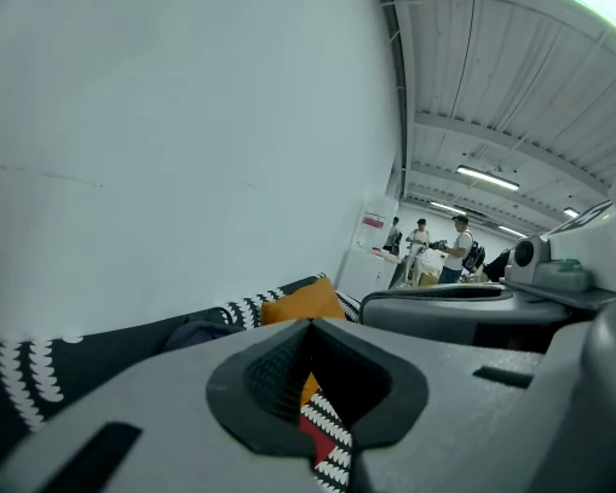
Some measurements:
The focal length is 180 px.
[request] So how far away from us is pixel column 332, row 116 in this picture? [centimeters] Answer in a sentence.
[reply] Measured from the camera, pixel column 332, row 116 is 72 cm away.
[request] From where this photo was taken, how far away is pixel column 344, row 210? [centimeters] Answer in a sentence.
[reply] In this image, the depth of pixel column 344, row 210 is roughly 122 cm.
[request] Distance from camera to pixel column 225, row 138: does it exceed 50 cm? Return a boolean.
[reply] false
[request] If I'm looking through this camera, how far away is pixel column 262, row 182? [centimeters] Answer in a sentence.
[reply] Seen from the camera, pixel column 262, row 182 lies at a depth of 52 cm.
